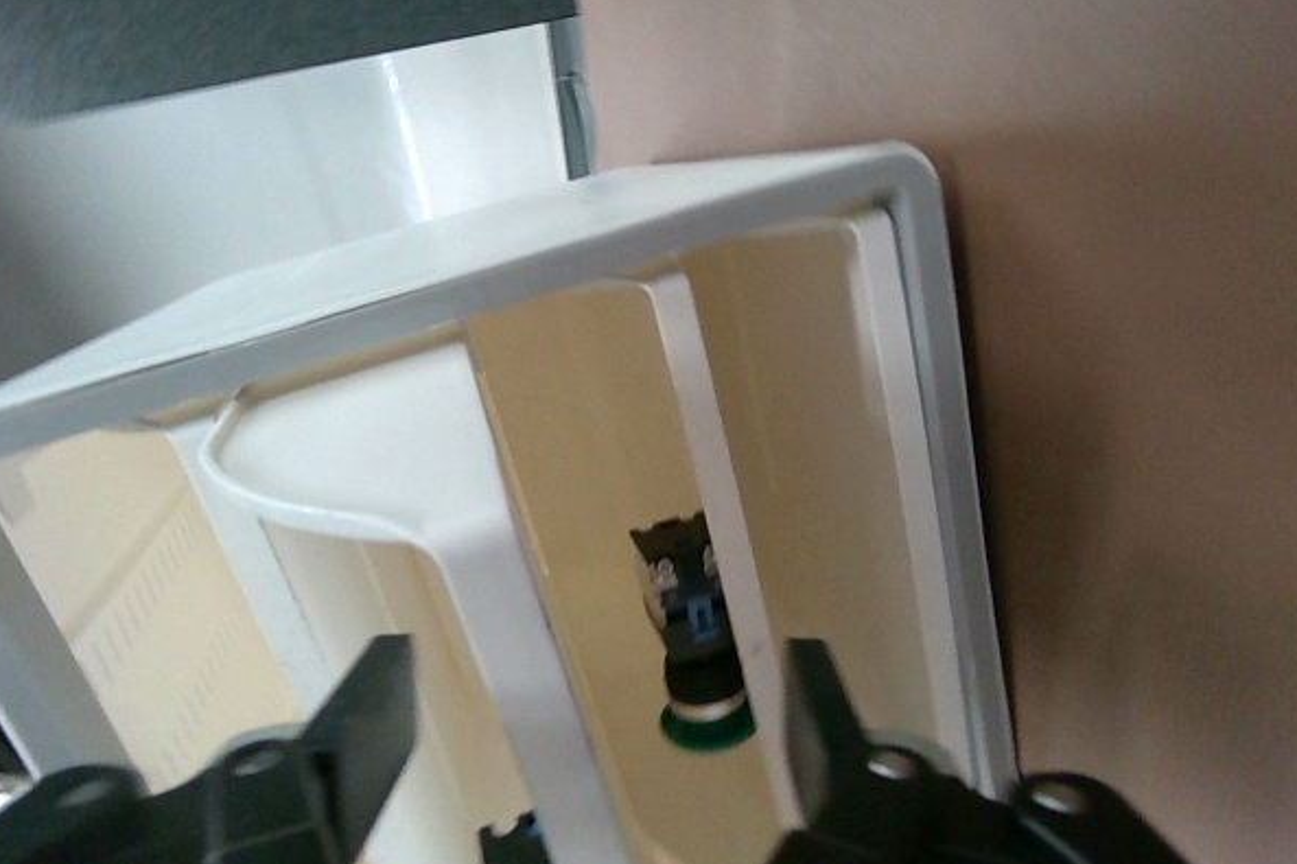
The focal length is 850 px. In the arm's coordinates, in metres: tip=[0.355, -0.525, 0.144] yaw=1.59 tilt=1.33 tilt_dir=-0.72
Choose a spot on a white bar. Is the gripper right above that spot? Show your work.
White bar: at (515, 589)
Where the gripper would land: (1204, 467)
Error right in the picture ≈ -0.027 m
Error up in the picture ≈ 0.002 m
Picture right, in the arm's axes = (cos(yaw), sin(yaw)) = (cos(1.59), sin(1.59)) = (-0.019, 1.000)
Picture up, in the arm's axes = (-sin(yaw), cos(yaw)) = (-1.000, -0.019)
Move = error right * picture right + error up * picture up = -0.027 * (-0.019, 1.000) + 0.002 * (-1.000, -0.019) = (-0.001, -0.027) m
Target = tip + move = (0.355, -0.525) + (-0.001, -0.027) = (0.354, -0.552) m
Distance to move = sqrt((-0.001)^2 + (-0.027)^2) = 0.027 m
Lined up (within 0.02 m)? 0.027 >= 0.02, so no
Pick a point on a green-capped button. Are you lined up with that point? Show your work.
Green-capped button: at (700, 670)
Where the gripper would land: (1204, 467)
Error right in the picture ≈ -0.039 m
Error up in the picture ≈ -0.127 m
Picture right, in the arm's axes = (cos(yaw), sin(yaw)) = (cos(1.59), sin(1.59)) = (-0.019, 1.000)
Picture up, in the arm's axes = (-sin(yaw), cos(yaw)) = (-1.000, -0.019)
Move = error right * picture right + error up * picture up = -0.039 * (-0.019, 1.000) + (-0.127) * (-1.000, -0.019) = (0.128, -0.037) m
Target = tip + move = (0.355, -0.525) + (0.128, -0.037) = (0.483, -0.562) m
Distance to move = sqrt(0.128^2 + (-0.037)^2) = 0.133 m
Lined up (within 0.02 m)? 0.133 >= 0.02, so no
